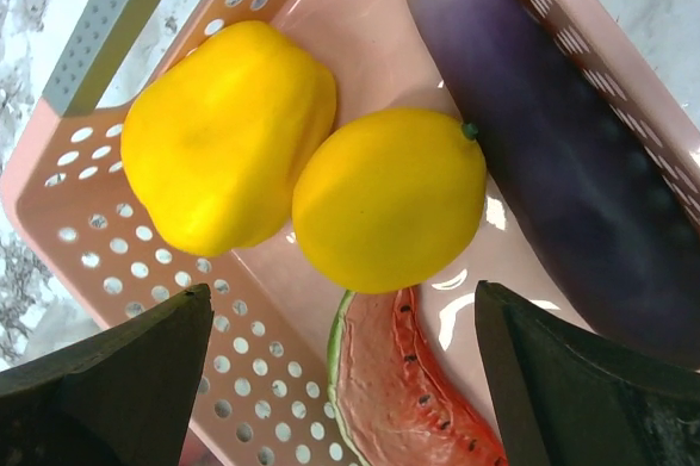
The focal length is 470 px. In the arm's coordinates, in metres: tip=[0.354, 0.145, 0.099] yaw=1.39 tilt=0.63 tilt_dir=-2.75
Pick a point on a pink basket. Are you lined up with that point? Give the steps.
Pink basket: at (262, 416)
Spot straight below the gripper: (372, 268)
Error right in the image ≈ -0.059 m
Error up in the image ≈ -0.089 m
Image right, in the arm's axes = (cos(yaw), sin(yaw)) = (cos(1.39), sin(1.39)) = (0.180, 0.984)
Image up, in the arm's axes = (-sin(yaw), cos(yaw)) = (-0.984, 0.180)
Move = error right × image right + error up × image up = -0.059 × (0.180, 0.984) + (-0.089) × (-0.984, 0.180) = (0.077, -0.074) m
Goal = tip + move = (0.354, 0.145) + (0.077, -0.074) = (0.431, 0.071) m
Length of the move = √(0.077² + (-0.074)²) = 0.107 m
Lined up (within 0.02 m)? 0.107 ≥ 0.02, so no
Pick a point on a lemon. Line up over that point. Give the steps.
Lemon: at (388, 205)
Spot straight below the gripper: (372, 268)
Error right in the image ≈ 0.007 m
Error up in the image ≈ 0.025 m
Image right, in the arm's axes = (cos(yaw), sin(yaw)) = (cos(1.39), sin(1.39)) = (0.180, 0.984)
Image up, in the arm's axes = (-sin(yaw), cos(yaw)) = (-0.984, 0.180)
Move = error right × image right + error up × image up = 0.007 × (0.180, 0.984) + 0.025 × (-0.984, 0.180) = (-0.023, 0.011) m
Goal = tip + move = (0.354, 0.145) + (-0.023, 0.011) = (0.331, 0.156) m
Length of the move = √((-0.023)² + 0.011²) = 0.025 m
Lined up before the move (within 0.02 m)? 0.025 ≥ 0.02, so no
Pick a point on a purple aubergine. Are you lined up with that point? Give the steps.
Purple aubergine: at (611, 233)
Spot straight below the gripper: (372, 268)
Error right in the image ≈ 0.077 m
Error up in the image ≈ 0.016 m
Image right, in the arm's axes = (cos(yaw), sin(yaw)) = (cos(1.39), sin(1.39)) = (0.180, 0.984)
Image up, in the arm's axes = (-sin(yaw), cos(yaw)) = (-0.984, 0.180)
Move = error right × image right + error up × image up = 0.077 × (0.180, 0.984) + 0.016 × (-0.984, 0.180) = (-0.002, 0.079) m
Goal = tip + move = (0.354, 0.145) + (-0.002, 0.079) = (0.352, 0.224) m
Length of the move = √((-0.002)² + 0.079²) = 0.079 m
Lined up (within 0.02 m)? 0.079 ≥ 0.02, so no
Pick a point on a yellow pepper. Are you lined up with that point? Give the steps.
Yellow pepper: at (221, 136)
Spot straight below the gripper: (372, 268)
Error right in the image ≈ -0.056 m
Error up in the image ≈ 0.046 m
Image right, in the arm's axes = (cos(yaw), sin(yaw)) = (cos(1.39), sin(1.39)) = (0.180, 0.984)
Image up, in the arm's axes = (-sin(yaw), cos(yaw)) = (-0.984, 0.180)
Move = error right × image right + error up × image up = -0.056 × (0.180, 0.984) + 0.046 × (-0.984, 0.180) = (-0.055, -0.047) m
Goal = tip + move = (0.354, 0.145) + (-0.055, -0.047) = (0.299, 0.098) m
Length of the move = √((-0.055)² + (-0.047)²) = 0.072 m
Lined up (within 0.02 m)? 0.072 ≥ 0.02, so no
